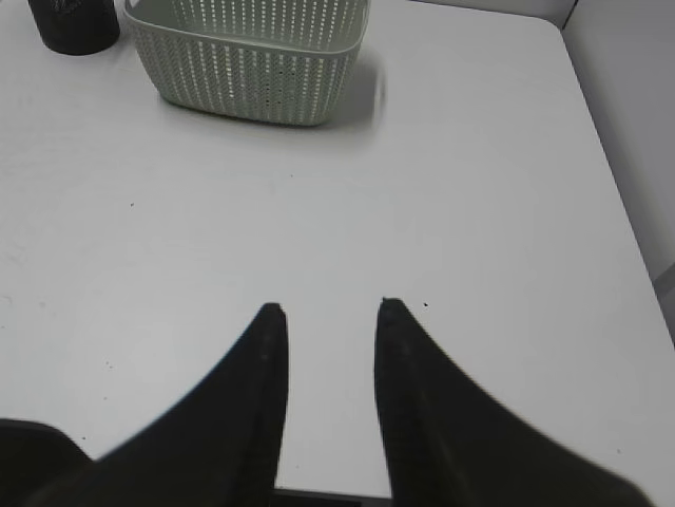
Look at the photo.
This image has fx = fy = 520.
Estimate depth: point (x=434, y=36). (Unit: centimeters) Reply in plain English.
The range from the camera to point (x=434, y=36) is 61.7 centimeters.
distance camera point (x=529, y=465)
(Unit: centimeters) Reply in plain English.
The distance from the camera to point (x=529, y=465) is 6.2 centimeters.
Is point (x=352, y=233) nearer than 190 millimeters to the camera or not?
no
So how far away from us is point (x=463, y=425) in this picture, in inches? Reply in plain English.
The distance between the lens and point (x=463, y=425) is 2.8 inches.
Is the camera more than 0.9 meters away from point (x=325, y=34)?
no
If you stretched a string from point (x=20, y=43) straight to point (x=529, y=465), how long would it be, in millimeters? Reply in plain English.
The real-world distance between point (x=20, y=43) and point (x=529, y=465) is approximately 617 millimeters.
